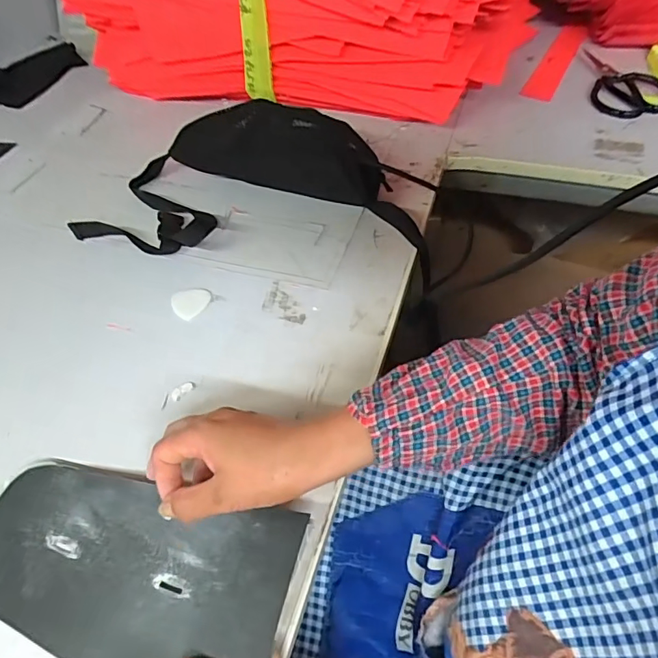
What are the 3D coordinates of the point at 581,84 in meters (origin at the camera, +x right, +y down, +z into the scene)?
(0.377, -0.365, 0.727)

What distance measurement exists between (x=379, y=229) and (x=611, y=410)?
0.37 metres

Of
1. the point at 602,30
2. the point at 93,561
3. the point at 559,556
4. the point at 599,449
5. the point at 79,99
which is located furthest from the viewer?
the point at 79,99

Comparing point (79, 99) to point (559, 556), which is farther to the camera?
point (79, 99)

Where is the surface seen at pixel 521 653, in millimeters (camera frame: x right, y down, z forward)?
(114, 191, 287)

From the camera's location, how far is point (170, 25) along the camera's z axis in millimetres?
728

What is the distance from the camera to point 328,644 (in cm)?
42.3

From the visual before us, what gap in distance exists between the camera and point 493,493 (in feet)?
1.29

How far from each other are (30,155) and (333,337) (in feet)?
1.96

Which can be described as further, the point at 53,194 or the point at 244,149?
the point at 53,194

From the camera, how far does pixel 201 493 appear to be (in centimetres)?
32.4

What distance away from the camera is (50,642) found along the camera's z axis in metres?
0.33

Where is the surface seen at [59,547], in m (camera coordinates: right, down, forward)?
(-0.200, 0.162, 0.361)

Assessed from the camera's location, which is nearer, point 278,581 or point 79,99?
point 278,581

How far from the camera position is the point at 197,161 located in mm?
628

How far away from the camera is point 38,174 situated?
712 mm

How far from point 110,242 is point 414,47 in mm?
466

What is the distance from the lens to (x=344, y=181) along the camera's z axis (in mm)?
552

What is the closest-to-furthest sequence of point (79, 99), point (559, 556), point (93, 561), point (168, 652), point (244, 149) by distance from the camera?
point (559, 556) → point (168, 652) → point (93, 561) → point (244, 149) → point (79, 99)

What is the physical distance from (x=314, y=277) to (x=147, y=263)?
0.638 ft

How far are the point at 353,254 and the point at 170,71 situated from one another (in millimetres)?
477

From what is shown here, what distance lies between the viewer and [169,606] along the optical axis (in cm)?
33.0

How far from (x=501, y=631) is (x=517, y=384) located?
0.15 m
